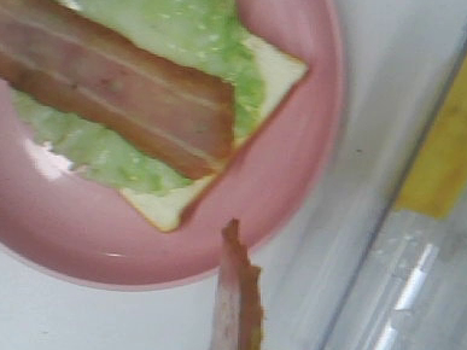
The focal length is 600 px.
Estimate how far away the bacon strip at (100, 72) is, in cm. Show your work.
Actual size ≈ 4.1 cm
Endpoints: (79, 114), (120, 35)
Size in pixels = √((120 − 79)² + (114 − 35)²) = 89 px
Depth = focal length × actual size ÷ size in pixels = 600 × 4.1 ÷ 89 = 27.6 cm
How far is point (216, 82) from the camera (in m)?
0.28
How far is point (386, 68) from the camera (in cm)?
31.4
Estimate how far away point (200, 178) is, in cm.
28.2
